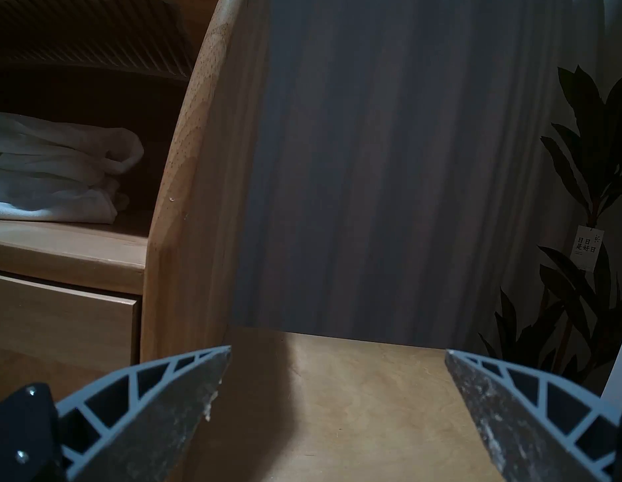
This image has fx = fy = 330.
- Is the point at 38,320 nearer to the point the photo was taken from than the point at 448,316?
A. No
B. Yes
- B. Yes
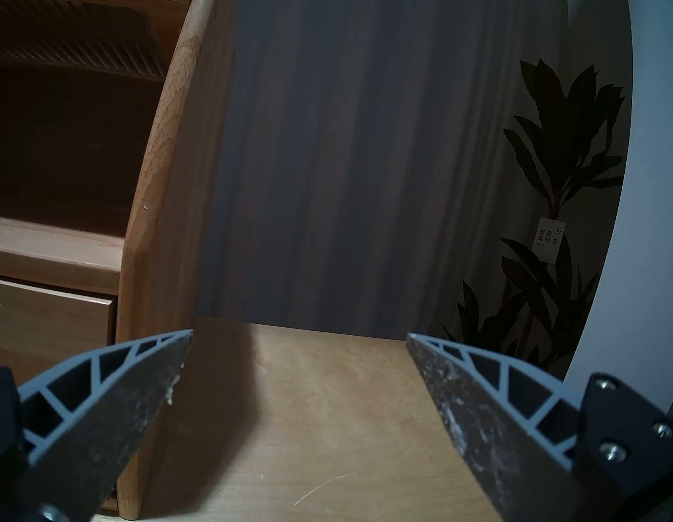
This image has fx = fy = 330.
- Is the point at 470,115 nearer to the point the photo was taken from than the point at 19,356?
A. Yes
B. No
- B. No
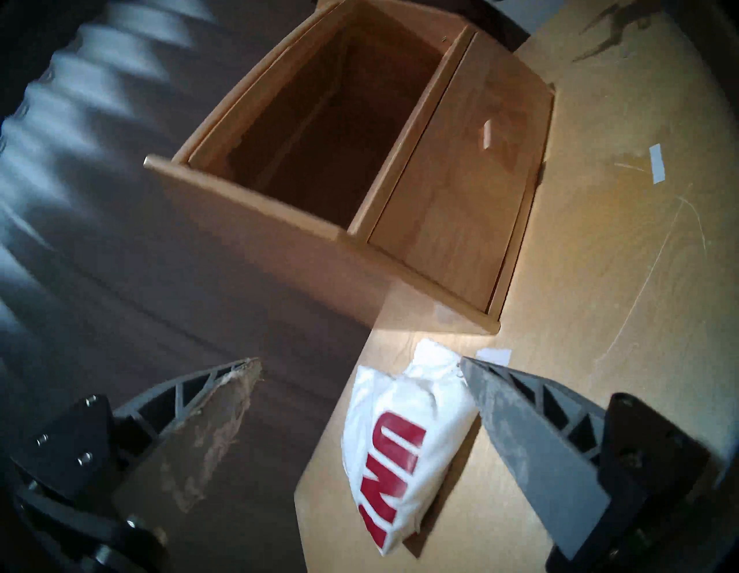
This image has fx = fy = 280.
- Is the point at 224,66 nearer to the point the photo was taken from than the point at 390,452?
A. Yes
B. No
- B. No
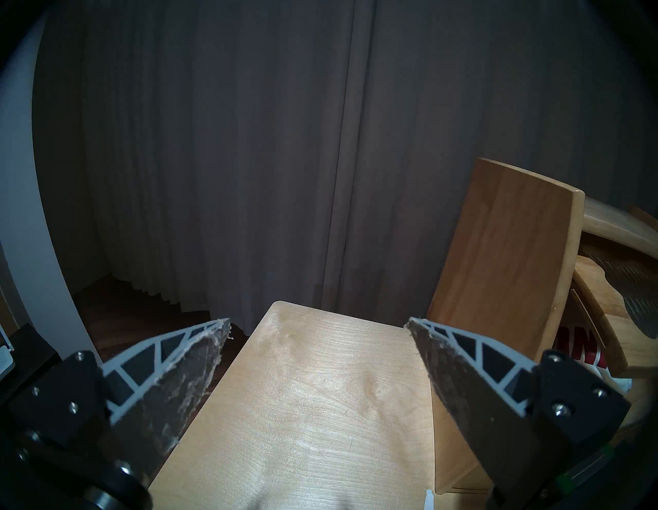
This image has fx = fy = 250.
- Is the point at 315,237 nearer to the point the photo was taken from than the point at 260,362?
A. Yes
B. No
- B. No
